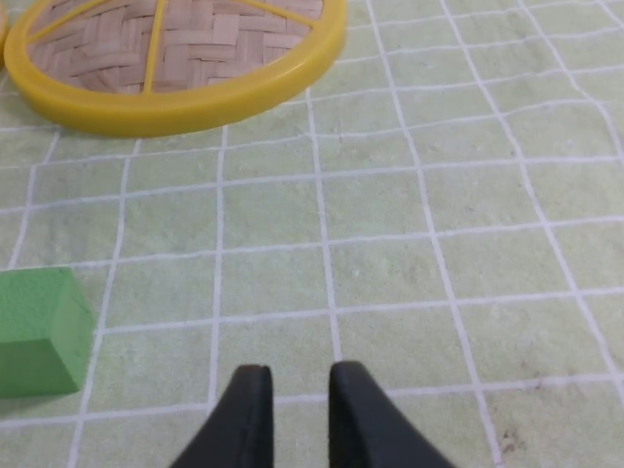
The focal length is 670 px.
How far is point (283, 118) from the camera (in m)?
0.375
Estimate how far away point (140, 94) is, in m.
0.374
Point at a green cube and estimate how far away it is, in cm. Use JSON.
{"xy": [23, 345], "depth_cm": 23.6}
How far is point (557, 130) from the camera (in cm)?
34.1
